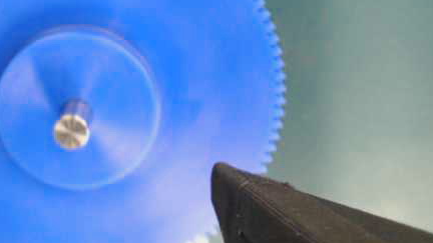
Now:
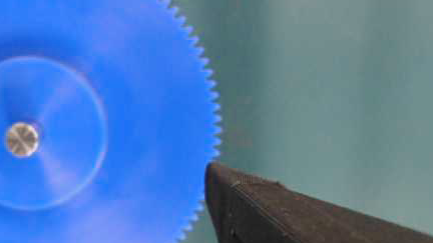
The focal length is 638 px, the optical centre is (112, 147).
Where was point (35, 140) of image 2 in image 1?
[85, 129]
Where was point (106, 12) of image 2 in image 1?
out of view
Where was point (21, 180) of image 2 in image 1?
[74, 162]
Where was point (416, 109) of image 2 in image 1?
out of view
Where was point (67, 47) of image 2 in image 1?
[108, 13]
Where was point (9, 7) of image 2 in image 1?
out of view
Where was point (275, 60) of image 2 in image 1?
out of view
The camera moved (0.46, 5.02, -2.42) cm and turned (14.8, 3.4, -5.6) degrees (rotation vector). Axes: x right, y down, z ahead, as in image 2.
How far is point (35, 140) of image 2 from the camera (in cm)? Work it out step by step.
In image 1: (85, 129)
Lens distortion: small
Corrected for the turn = (85, 129) rotated by (-14.8, -3.4, 5.6) degrees = (39, 292)
Disparity in y = 292 - 140 = 152 px
Pixels from centre = 292 - 147 = 145 px
Depth = (focal length × move down - pixels from centre × move ahead) / disparity = (638 × 5.02 - 145 × (-2.42)) / 152 = (3202.76 - (-350.9)) / 152 = 3553.66 / 152 = 23.4 cm
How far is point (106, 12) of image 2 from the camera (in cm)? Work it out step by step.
In image 1: out of view, so can't triangulate
Estimated depth ≈ 24.9 cm
